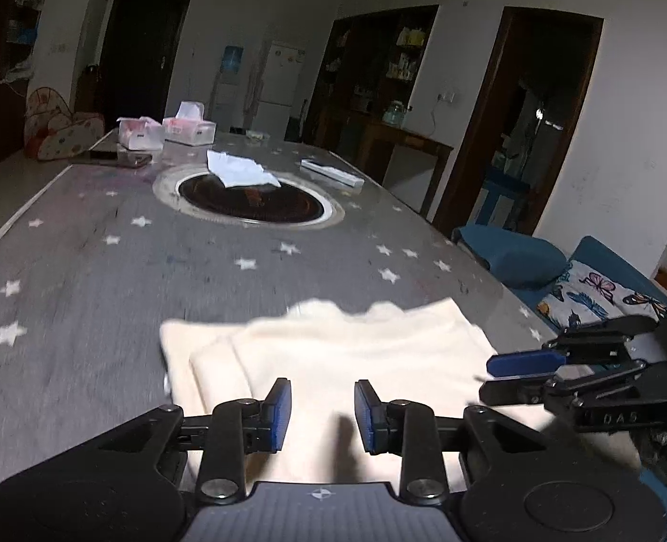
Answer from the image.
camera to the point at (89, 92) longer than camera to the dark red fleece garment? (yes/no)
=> The camera can't see the dark red fleece garment from here.
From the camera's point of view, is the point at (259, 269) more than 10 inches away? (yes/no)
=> Yes.
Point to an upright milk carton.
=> The camera can't see the upright milk carton from here.
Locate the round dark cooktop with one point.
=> (250, 200)
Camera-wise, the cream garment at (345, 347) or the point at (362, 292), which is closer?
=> The cream garment at (345, 347).
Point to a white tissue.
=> (240, 172)
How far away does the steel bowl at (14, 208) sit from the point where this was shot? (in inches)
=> The camera can't see the steel bowl from here.
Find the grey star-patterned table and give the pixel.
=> (98, 271)
